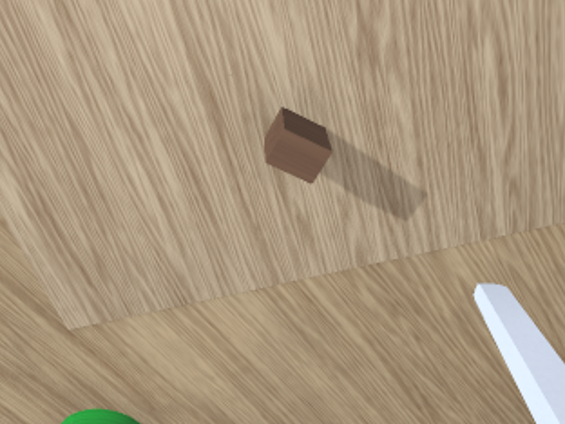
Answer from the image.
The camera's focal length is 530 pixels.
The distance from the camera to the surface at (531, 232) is 396 millimetres.
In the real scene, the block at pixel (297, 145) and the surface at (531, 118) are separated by 154 millimetres, point to point.
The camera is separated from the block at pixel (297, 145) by 311 millimetres.
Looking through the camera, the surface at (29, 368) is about 448 millimetres away.
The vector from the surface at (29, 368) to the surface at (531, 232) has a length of 415 millimetres.
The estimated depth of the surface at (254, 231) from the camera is 385 millimetres.
